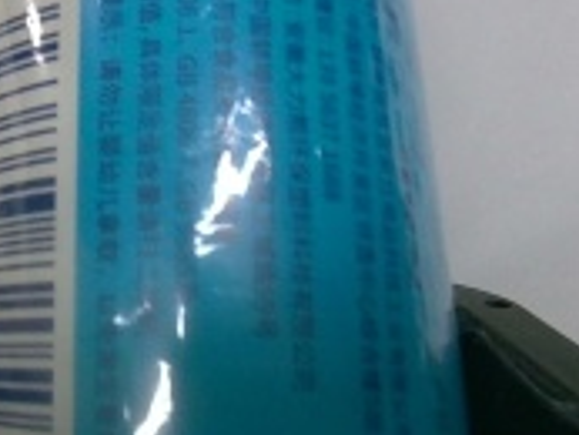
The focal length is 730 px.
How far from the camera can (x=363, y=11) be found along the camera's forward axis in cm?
7.4

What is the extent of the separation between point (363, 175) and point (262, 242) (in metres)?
0.012

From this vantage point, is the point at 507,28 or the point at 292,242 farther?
the point at 507,28

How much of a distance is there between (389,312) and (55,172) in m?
0.033

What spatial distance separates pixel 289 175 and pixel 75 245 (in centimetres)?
2.0

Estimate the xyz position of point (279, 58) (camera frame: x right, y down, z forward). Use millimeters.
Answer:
(-1, -14, 69)

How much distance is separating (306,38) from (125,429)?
0.039 meters

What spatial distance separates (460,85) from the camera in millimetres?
142

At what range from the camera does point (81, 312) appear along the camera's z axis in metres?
0.064

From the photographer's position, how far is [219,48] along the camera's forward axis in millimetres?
68

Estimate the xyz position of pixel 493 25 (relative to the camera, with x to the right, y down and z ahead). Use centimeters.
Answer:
(3.5, -3.4, 14.7)

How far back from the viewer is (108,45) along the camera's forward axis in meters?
0.068

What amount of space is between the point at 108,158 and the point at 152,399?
0.073 feet

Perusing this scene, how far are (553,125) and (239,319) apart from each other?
0.099 meters

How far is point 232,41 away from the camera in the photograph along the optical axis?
0.224ft

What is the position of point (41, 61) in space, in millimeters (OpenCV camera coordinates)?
(-24, -15, 68)

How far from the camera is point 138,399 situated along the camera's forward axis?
0.203 feet

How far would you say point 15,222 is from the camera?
66mm

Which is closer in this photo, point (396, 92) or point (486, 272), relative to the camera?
point (396, 92)

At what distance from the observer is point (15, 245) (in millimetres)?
66

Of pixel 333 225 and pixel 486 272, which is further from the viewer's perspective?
pixel 486 272
